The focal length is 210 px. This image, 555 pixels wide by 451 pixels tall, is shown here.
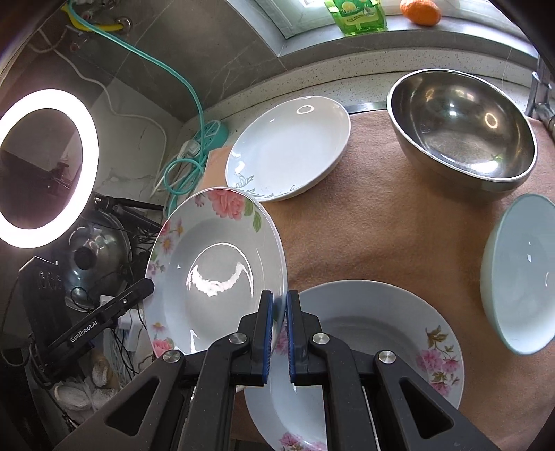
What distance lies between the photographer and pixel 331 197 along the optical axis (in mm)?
220

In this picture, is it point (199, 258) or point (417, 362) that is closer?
point (417, 362)

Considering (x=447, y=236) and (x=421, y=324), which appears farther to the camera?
(x=447, y=236)

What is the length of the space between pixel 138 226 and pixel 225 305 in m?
0.30

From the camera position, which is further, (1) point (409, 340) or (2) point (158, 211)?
(2) point (158, 211)

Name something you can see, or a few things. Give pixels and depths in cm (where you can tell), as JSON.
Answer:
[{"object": "pale bowl", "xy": [520, 271]}, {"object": "towel", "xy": [381, 226], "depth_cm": 18.3}, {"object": "white plate", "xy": [291, 146], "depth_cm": 27.4}, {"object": "steel bowl", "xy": [461, 128]}, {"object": "matching floral plate", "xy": [381, 347]}]

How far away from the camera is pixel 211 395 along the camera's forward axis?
0.160 feet

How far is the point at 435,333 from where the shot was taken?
0.12 metres

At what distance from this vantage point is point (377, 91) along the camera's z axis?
0.27 m

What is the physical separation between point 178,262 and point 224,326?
0.287 feet

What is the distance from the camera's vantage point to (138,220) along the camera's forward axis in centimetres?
35.1

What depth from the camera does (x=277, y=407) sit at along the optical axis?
0.533 ft

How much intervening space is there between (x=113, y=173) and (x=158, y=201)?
0.14m

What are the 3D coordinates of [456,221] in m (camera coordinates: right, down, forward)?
(0.159, -0.017, 0.142)

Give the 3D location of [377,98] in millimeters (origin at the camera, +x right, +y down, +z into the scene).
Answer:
(160, -232, 263)

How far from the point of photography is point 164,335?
182 mm

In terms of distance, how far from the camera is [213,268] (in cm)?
18.7

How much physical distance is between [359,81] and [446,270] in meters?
0.35
